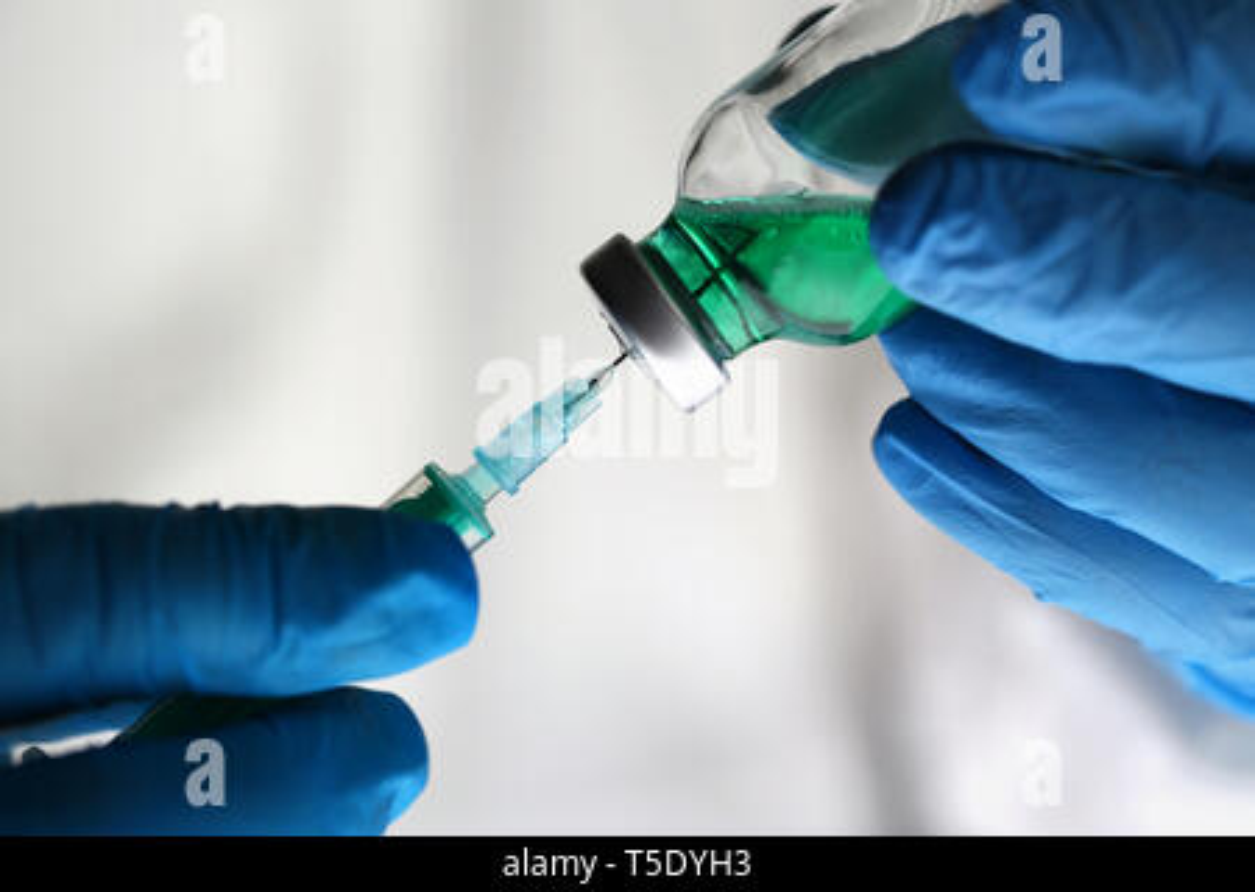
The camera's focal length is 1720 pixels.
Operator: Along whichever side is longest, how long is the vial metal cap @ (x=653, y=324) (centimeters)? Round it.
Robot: roughly 2 centimeters
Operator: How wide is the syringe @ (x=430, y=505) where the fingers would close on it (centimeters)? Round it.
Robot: roughly 1 centimeter
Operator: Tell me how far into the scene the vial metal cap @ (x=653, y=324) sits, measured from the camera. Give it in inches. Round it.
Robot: roughly 7 inches
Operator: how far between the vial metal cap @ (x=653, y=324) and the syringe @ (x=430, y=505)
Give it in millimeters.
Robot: roughly 32 millimeters
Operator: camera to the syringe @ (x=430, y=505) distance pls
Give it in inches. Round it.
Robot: roughly 7 inches
